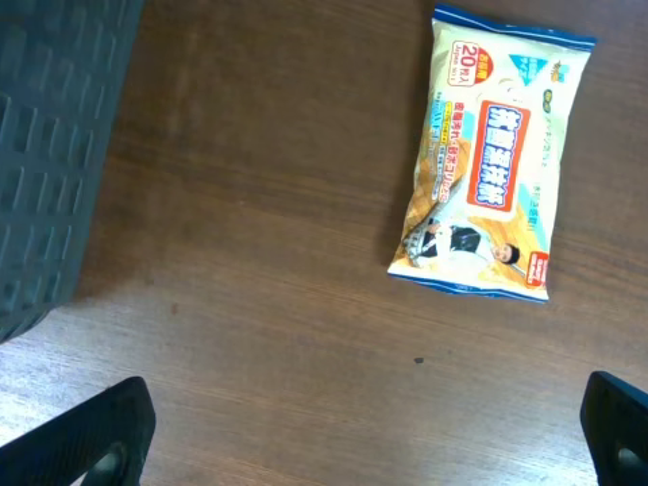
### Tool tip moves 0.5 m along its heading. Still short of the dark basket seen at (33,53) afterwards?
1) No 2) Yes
1) No

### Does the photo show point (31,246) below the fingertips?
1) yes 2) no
2) no

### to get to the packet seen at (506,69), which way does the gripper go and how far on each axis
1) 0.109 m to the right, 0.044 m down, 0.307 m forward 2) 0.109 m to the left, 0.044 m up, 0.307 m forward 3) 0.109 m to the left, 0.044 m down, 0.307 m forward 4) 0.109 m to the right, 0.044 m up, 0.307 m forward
4) 0.109 m to the right, 0.044 m up, 0.307 m forward

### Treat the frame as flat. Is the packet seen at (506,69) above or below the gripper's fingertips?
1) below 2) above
2) above

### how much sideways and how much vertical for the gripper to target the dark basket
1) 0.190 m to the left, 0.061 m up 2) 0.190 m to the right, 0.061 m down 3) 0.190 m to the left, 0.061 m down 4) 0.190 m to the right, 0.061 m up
1) 0.190 m to the left, 0.061 m up

